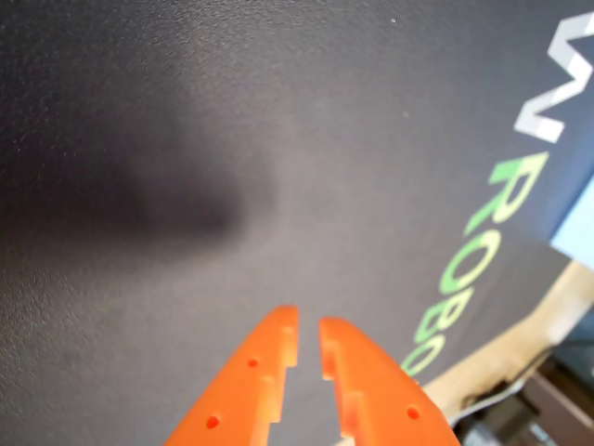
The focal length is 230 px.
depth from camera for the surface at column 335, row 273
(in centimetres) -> about 20.1 centimetres
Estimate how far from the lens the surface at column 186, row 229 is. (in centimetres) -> about 12.6 centimetres
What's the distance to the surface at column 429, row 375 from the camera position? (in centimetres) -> about 46.2 centimetres
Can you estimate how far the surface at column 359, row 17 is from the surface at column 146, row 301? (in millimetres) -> about 196 millimetres
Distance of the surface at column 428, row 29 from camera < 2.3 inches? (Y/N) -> N
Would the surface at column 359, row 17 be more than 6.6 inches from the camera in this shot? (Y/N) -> N
